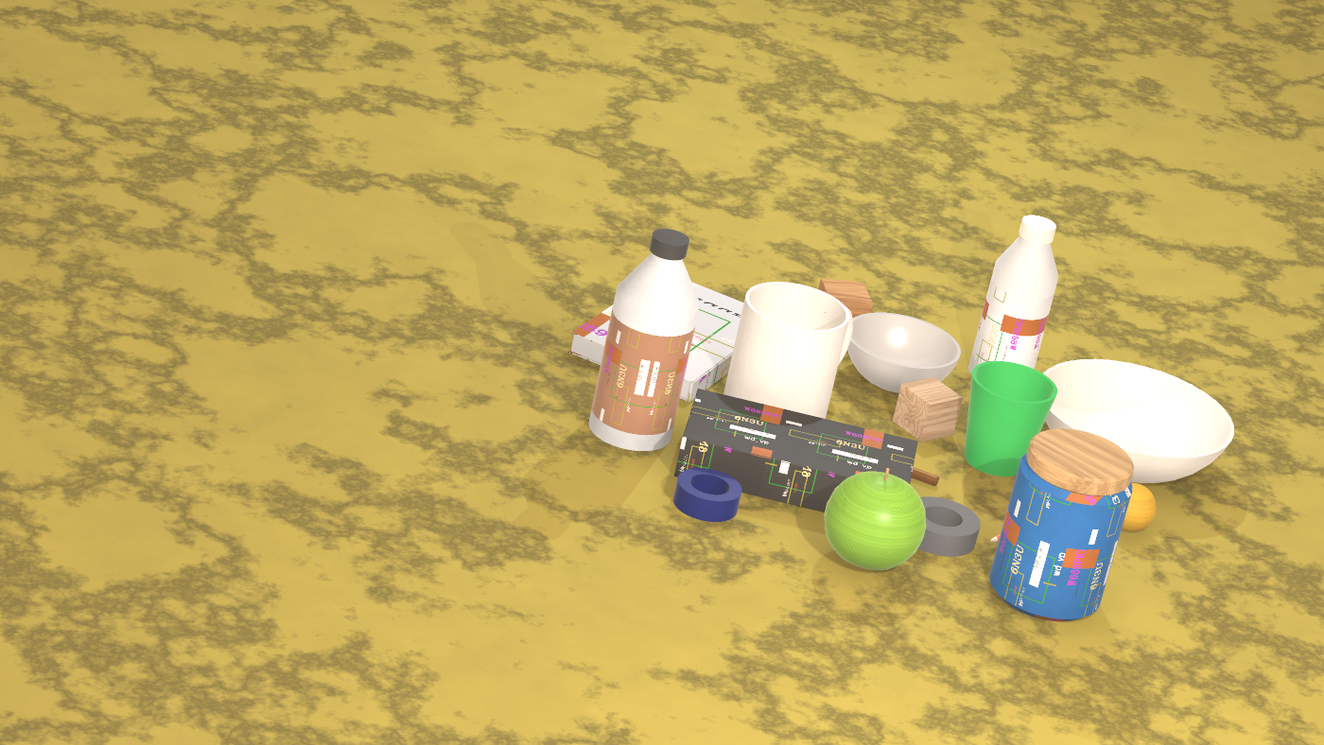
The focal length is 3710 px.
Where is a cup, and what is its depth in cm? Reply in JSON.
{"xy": [1004, 414], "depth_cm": 305.5}
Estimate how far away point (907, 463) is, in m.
3.00
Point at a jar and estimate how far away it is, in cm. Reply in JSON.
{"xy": [1062, 525], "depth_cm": 284.6}
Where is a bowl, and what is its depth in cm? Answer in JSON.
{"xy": [1141, 416], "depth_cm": 320.6}
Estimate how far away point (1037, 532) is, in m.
2.86
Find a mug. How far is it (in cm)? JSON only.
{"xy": [789, 347], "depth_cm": 304.3}
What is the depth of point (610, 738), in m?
2.62
